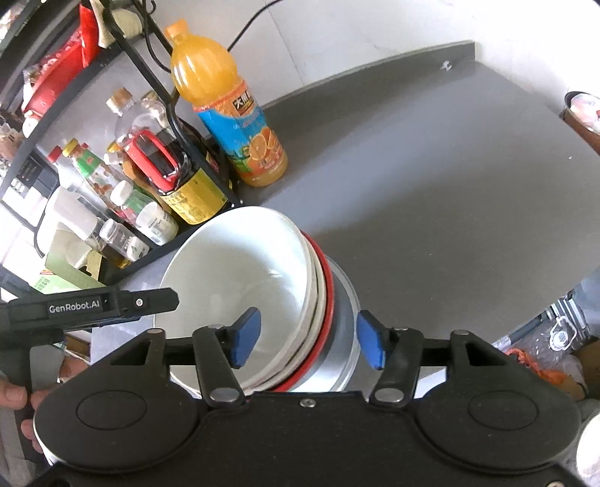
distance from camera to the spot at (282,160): 42.5 cm.
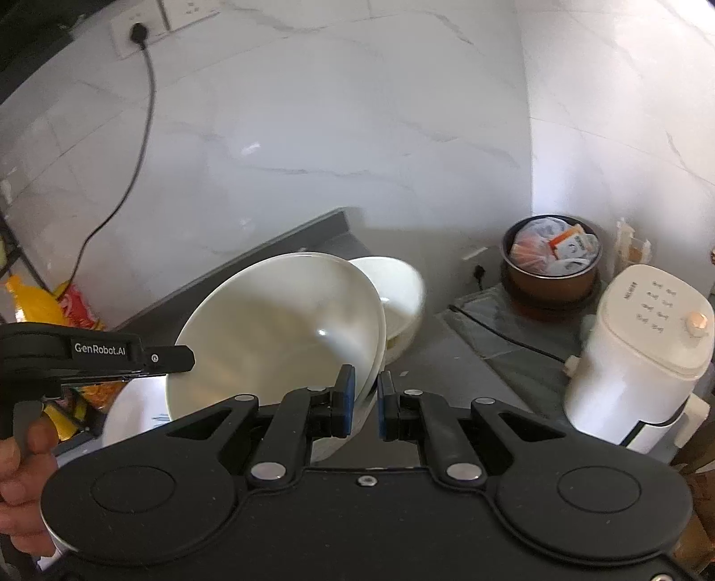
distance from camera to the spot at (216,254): 56.7 cm.
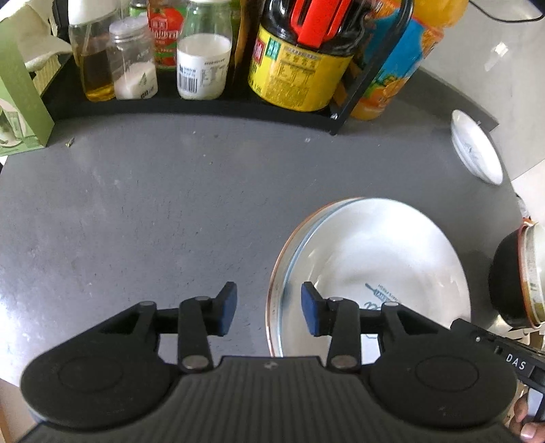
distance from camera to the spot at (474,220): 31.6 cm.
